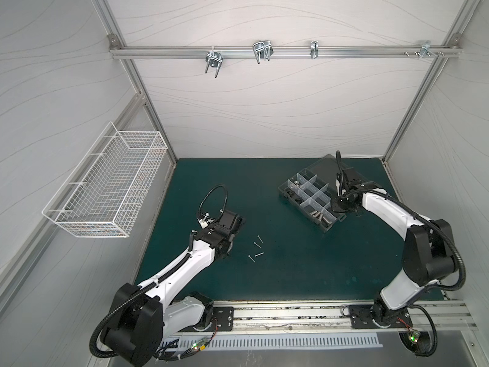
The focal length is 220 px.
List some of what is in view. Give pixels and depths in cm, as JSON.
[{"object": "horizontal aluminium top rail", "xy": [252, 51], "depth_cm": 69.1}, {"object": "small metal bracket", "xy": [314, 53], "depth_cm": 80.3}, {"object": "white wire basket", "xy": [106, 196], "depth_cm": 69.7}, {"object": "right metal bracket with bolts", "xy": [426, 49], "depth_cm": 78.6}, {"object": "right base cable loop", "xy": [419, 342], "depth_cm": 73.3}]
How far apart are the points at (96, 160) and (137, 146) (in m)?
0.165
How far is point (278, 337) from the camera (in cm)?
72.1
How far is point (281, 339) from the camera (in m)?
0.717
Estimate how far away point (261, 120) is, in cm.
109.1
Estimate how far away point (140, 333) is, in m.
0.395
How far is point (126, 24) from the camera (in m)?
0.787
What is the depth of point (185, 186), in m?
1.129
